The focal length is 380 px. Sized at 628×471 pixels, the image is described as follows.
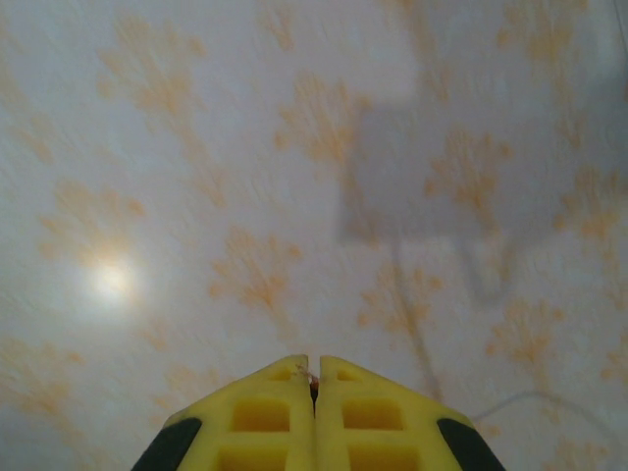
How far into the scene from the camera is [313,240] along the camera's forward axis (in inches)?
9.00

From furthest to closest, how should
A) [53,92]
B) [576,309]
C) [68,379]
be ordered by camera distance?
[576,309] → [68,379] → [53,92]

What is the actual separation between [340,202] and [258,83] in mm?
80

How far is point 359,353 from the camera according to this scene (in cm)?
24.6

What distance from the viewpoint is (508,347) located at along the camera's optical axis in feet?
0.856

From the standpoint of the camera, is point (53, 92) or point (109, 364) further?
point (109, 364)

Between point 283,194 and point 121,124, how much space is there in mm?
94

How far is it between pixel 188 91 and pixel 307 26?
7.4cm

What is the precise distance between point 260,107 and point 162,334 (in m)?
0.143

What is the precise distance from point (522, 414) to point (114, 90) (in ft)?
1.096

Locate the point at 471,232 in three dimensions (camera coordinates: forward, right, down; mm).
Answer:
(242, 97, 0)

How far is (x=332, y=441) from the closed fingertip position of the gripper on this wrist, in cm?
3.6

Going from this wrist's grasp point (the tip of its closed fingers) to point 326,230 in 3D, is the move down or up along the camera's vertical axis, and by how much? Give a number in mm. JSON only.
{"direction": "up", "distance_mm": 36}

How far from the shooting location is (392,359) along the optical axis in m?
0.250

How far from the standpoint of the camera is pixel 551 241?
0.251m

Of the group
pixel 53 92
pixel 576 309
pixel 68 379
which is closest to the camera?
pixel 53 92

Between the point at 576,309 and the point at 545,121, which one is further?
the point at 576,309

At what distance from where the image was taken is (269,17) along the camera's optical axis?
204 mm

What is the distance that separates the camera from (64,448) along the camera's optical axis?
0.228 meters

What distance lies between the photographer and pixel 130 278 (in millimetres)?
217

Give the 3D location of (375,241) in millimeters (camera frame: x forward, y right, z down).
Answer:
(234, 35, 6)

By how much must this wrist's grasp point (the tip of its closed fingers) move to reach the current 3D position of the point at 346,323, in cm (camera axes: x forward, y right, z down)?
(14.7, 1.8, 2.2)

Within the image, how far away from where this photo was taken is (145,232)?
8.44 inches

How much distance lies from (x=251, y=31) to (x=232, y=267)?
13.0 cm

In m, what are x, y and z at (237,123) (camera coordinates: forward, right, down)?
(0.211, -0.044, -0.060)

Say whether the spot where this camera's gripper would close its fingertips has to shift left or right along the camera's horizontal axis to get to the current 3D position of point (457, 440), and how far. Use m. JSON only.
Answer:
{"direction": "right", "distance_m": 0.021}
